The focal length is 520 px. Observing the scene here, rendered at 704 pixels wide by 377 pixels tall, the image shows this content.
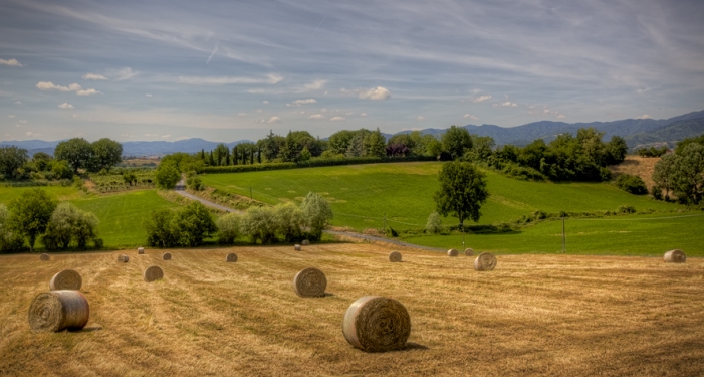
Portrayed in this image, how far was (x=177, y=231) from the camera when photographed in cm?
5308

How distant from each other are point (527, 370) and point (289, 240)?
45.1 metres

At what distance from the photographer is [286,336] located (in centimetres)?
1501

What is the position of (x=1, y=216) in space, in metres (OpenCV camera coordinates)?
(-33.57, 2.70, 50.06)

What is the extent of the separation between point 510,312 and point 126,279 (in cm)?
2212

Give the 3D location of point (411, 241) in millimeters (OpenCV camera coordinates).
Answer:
(6581, 5921, 58180)

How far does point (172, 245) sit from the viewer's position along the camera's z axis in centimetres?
5336

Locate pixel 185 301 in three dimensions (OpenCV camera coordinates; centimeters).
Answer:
(-672, 453, 2108)

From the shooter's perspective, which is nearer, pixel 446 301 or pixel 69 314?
pixel 69 314

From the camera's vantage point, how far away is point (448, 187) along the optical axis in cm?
6766

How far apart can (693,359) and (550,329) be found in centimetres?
368

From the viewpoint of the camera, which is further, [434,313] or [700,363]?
[434,313]

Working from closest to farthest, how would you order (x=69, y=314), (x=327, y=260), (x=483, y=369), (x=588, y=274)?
(x=483, y=369) < (x=69, y=314) < (x=588, y=274) < (x=327, y=260)

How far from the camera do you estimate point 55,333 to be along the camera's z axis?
1592cm

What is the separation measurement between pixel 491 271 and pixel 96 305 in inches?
740

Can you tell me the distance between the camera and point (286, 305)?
1954 centimetres

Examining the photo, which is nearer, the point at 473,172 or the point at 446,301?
the point at 446,301

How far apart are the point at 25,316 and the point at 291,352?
11.7m

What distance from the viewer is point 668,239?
45.0m

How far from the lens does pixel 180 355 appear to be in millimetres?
13530

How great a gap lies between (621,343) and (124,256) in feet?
120

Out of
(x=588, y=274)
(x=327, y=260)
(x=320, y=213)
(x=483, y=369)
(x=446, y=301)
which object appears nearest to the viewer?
(x=483, y=369)

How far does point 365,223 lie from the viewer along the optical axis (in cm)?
6838
